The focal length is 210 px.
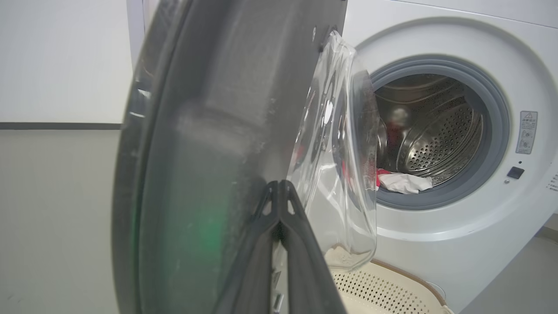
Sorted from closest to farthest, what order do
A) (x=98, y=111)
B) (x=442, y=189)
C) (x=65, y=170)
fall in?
(x=442, y=189) → (x=65, y=170) → (x=98, y=111)

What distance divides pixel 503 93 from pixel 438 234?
0.33m

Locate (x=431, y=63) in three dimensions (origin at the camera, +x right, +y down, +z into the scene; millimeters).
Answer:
(292, -166, 393)

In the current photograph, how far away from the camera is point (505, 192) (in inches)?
16.16

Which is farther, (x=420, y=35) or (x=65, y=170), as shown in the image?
(x=65, y=170)

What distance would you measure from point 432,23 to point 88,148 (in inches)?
57.83

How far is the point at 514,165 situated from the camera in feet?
1.29

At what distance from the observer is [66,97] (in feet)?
3.92

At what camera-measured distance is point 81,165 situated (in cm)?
95.0

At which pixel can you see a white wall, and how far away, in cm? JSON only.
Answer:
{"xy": [61, 56], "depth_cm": 110.7}

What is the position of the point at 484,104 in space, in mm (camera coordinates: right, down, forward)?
(389, -87, 383)

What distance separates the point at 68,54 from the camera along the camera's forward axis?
111.5 cm

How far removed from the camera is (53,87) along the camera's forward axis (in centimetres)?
115.2

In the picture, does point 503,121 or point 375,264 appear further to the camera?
point 375,264

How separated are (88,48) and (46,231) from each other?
1.03m

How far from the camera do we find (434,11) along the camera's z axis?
13.85 inches

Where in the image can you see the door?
(209, 152)

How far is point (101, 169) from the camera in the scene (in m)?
0.95

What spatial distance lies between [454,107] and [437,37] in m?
0.40
